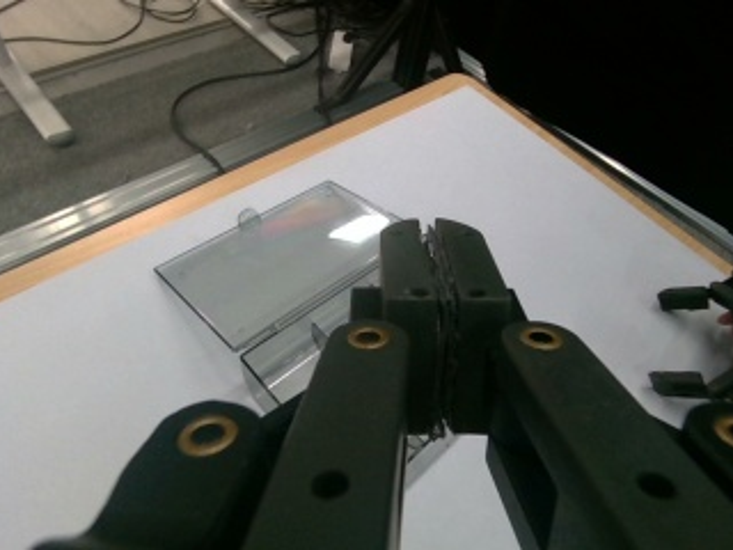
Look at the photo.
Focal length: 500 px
<question>how far away is the spot at [35, 454] from the lid at [276, 260]
Measure in cm.</question>
<answer>20.5</answer>
<question>The spot at [154, 58] to the spot at [285, 136], how far? Measure in cm.</question>
<answer>54.1</answer>
<question>I'd like the distance from the camera to the spot at [154, 58]. Measure in cm.</question>
<answer>163.8</answer>
